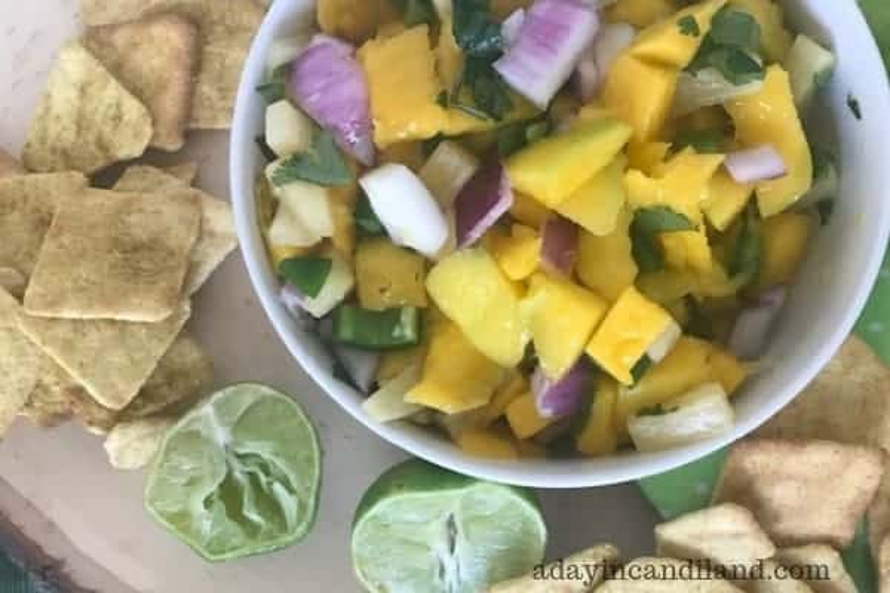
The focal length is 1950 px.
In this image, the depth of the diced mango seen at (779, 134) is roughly 481mm.
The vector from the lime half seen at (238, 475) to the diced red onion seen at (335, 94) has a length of 115mm.
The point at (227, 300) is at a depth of 550mm.
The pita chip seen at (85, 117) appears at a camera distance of 543mm.
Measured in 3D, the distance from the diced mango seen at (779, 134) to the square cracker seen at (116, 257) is 183mm.
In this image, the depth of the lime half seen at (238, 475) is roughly 531mm.
